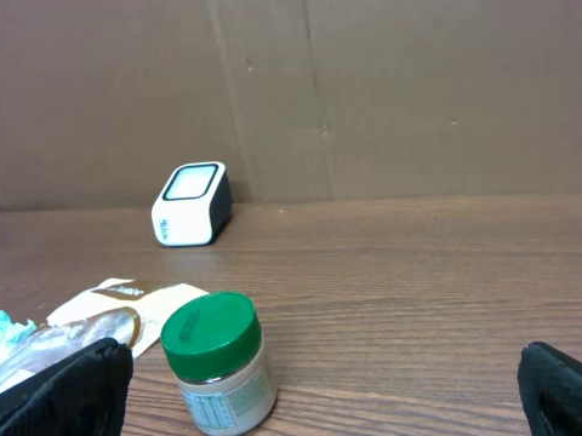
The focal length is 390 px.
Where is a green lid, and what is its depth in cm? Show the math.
Pixel: (210, 333)
Opposite edges: (165, 352), (257, 321)
Size in the image = sqrt((257 - 165)^2 + (352 - 321)^2) = 97 px
Real size ≈ 6.1 cm
Distance from the camera = focal length * real size / size in the image = 390 * 6.1 / 97 = 24.5 cm
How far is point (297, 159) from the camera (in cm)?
64.8
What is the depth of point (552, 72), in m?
0.51
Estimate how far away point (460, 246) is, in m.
0.48
